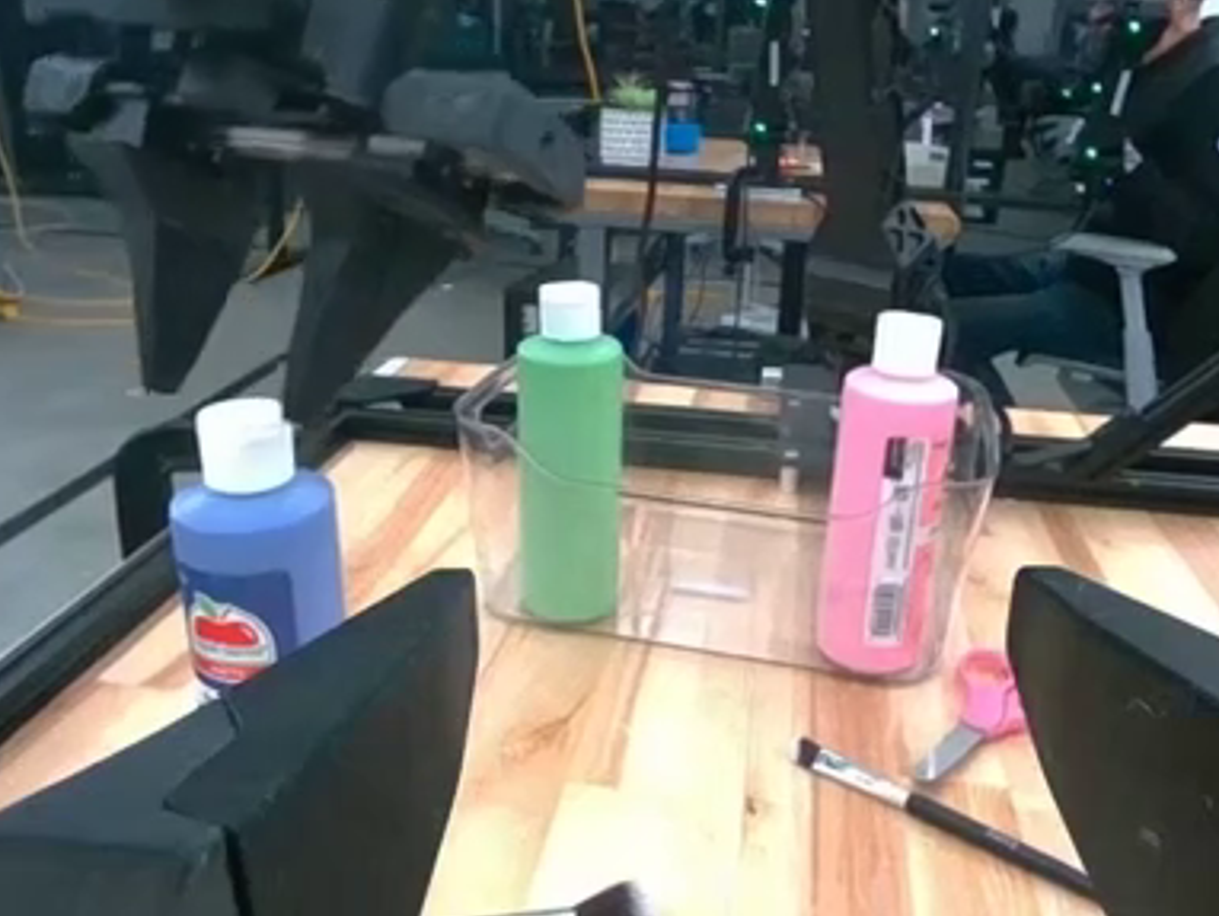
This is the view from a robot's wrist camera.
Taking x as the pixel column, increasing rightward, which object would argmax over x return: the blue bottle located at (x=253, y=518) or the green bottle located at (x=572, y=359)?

The green bottle.

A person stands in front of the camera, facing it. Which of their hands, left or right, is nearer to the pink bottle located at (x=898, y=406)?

Left.

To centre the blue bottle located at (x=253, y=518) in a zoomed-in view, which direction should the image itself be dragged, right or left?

Right.

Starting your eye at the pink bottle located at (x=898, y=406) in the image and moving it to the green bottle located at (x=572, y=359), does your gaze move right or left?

Left.

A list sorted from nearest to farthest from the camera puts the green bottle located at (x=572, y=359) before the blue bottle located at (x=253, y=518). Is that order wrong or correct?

Wrong.

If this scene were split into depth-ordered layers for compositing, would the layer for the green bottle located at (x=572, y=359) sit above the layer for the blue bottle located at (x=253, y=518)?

No.

